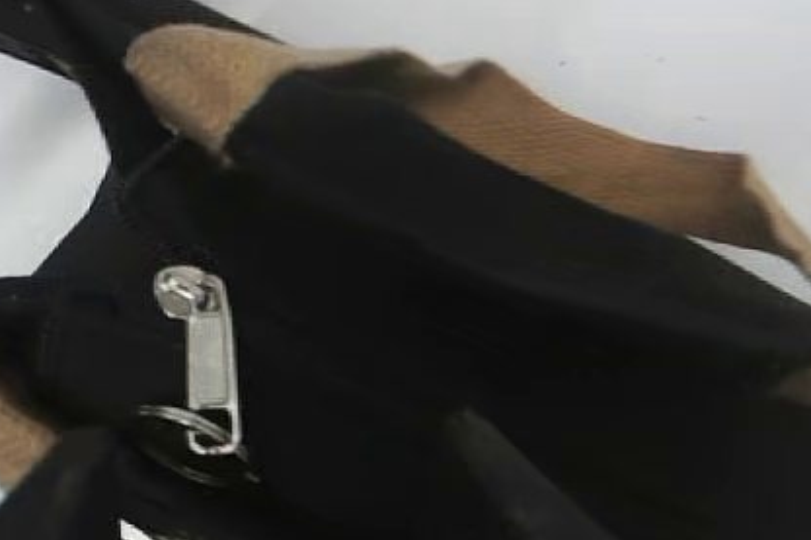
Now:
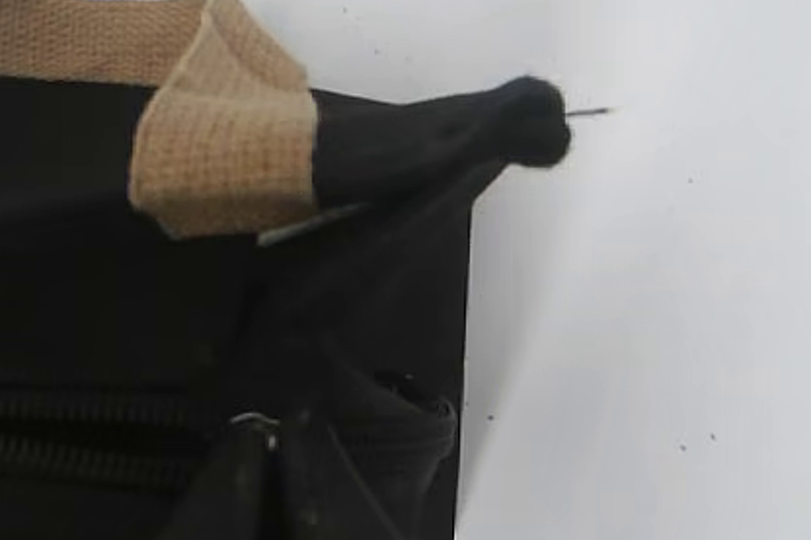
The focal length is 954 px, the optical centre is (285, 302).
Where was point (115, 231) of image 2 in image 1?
[749, 376]
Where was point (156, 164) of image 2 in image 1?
out of view
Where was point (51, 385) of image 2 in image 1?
[651, 487]
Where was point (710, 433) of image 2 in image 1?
out of view
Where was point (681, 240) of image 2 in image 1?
out of view
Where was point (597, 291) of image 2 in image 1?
out of view
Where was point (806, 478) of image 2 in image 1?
out of view
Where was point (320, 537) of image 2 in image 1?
on the gripper
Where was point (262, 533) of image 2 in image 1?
on the gripper
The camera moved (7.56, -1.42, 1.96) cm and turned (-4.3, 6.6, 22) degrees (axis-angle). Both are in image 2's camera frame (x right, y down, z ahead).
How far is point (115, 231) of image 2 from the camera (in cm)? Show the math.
Same point in image 1: (749, 376)
Lens distortion: small
With the camera's turn undone = (749, 376) rotated by (4.3, -6.6, -22) degrees = (605, 153)
Disparity in x = 605 - 115 = 490 px
Pixels from centre = 605 - 285 = 320 px
Depth = (focal length · move right - pixels from centre · move ahead) / disparity = (954 · 7.56 - 320 · 1.96) / 490 = (7212.24 - 627.2) / 490 = 6585.04 / 490 = 13.4 cm
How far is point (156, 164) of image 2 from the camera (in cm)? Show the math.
Same point in image 1: out of view, so can't triangulate
Depth ≈ 12.7 cm
